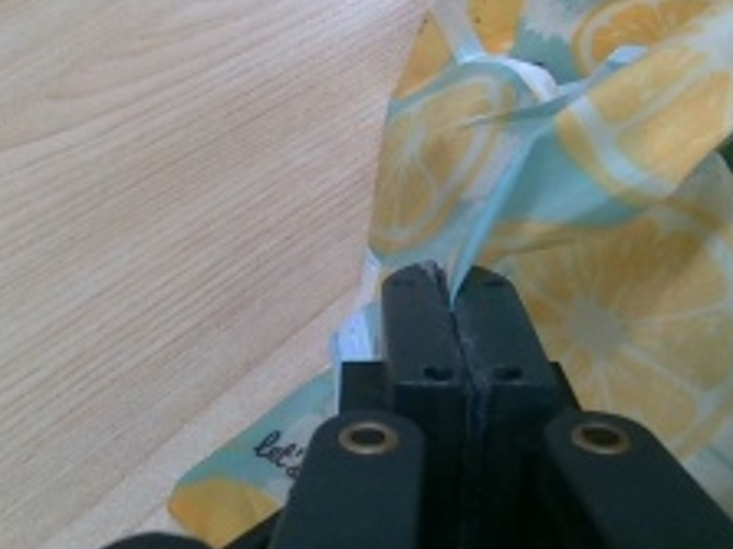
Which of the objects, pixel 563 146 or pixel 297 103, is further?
pixel 297 103

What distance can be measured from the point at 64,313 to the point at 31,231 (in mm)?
26

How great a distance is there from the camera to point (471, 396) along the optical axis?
8.2 centimetres

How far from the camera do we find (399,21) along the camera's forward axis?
20.2cm

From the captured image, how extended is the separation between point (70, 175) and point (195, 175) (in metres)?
0.03

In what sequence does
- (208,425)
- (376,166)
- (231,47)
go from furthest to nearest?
(231,47) > (376,166) > (208,425)

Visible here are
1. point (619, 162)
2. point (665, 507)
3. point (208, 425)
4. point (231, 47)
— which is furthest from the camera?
point (231, 47)

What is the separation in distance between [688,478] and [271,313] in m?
0.11

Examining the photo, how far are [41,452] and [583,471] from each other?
0.423ft

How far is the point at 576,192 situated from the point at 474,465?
0.178 feet

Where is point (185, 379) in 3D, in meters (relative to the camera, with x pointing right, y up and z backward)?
(-0.041, -0.024, -0.160)

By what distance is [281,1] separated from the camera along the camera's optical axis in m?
0.21

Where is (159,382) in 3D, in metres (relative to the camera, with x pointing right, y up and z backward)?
(-0.047, -0.024, -0.160)

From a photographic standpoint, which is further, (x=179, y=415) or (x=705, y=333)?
(x=179, y=415)

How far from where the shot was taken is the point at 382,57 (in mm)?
197

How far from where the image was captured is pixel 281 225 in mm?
176

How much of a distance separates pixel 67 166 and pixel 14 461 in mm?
78

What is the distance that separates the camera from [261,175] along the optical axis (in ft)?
0.60

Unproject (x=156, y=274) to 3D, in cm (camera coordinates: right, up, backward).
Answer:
(-5.1, 0.0, -17.2)

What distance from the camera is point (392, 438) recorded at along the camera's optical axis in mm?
72

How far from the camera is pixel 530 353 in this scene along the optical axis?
8.5cm

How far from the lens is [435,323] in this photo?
0.09m

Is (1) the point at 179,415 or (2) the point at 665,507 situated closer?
(2) the point at 665,507
